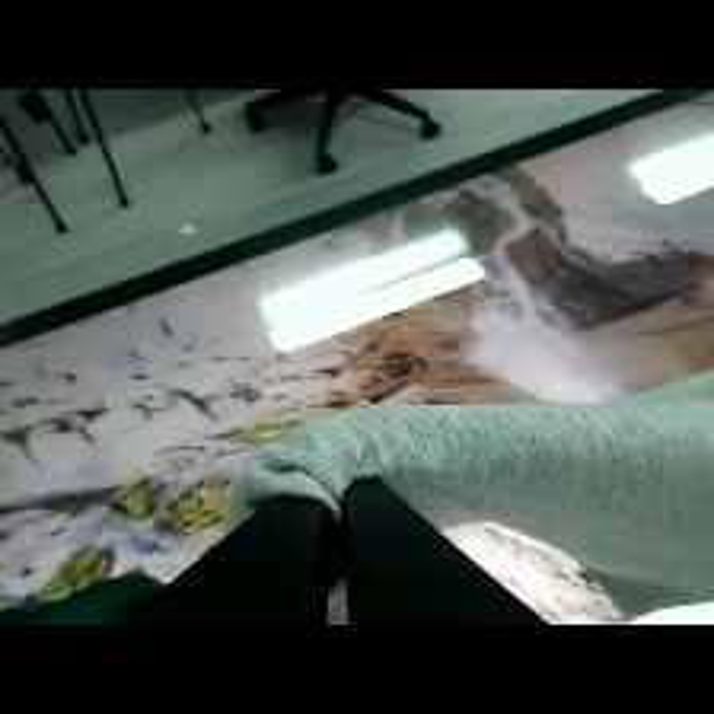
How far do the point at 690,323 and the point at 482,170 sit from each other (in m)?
0.38

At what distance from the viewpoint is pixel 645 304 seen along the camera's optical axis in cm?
90.3

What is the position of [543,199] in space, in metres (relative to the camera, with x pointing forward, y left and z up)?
(1.045, -0.288, 0.232)

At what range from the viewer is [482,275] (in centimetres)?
96.5

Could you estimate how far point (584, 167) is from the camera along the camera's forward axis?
3.540ft

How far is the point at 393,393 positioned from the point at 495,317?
0.544 ft

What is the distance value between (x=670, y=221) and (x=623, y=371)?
270 mm

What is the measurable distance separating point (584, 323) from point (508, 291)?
10.1 centimetres

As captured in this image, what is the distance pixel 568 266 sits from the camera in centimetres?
95.9

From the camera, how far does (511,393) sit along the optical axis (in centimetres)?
84.0

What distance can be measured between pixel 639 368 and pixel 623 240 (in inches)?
8.37

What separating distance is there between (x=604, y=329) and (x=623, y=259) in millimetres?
125

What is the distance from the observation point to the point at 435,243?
1.01 m

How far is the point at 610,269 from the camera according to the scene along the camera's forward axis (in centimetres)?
94.7

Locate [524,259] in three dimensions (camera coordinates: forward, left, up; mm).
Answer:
(975, -244, 139)

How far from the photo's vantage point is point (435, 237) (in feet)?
3.35

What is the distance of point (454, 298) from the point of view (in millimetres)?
946

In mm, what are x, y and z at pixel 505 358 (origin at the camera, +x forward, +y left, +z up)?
(874, -197, 12)
